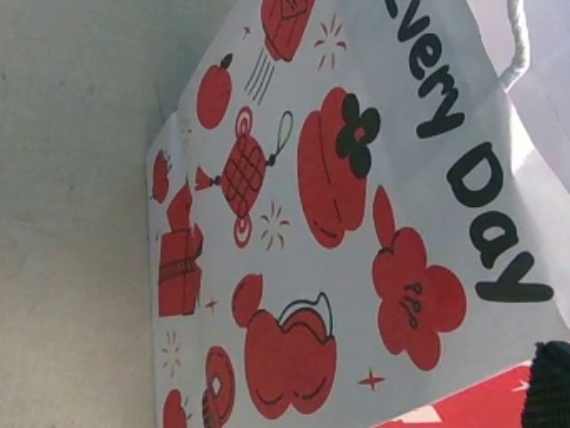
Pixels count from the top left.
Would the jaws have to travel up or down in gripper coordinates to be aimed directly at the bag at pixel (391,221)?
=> Go down.
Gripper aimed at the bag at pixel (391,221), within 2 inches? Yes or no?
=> No
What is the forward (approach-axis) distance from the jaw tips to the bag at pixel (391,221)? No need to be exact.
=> That'd be 10 centimeters.
